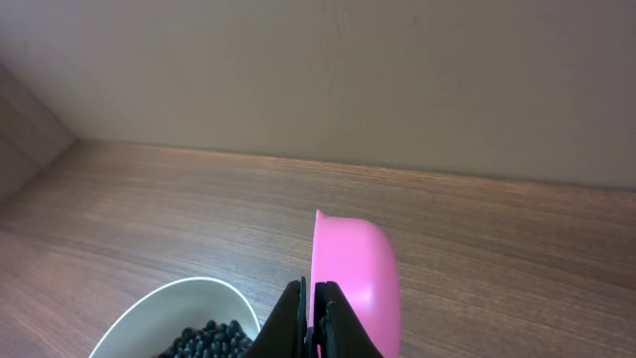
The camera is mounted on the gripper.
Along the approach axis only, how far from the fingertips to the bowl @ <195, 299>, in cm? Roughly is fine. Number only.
16
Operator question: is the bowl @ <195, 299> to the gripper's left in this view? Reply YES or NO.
YES
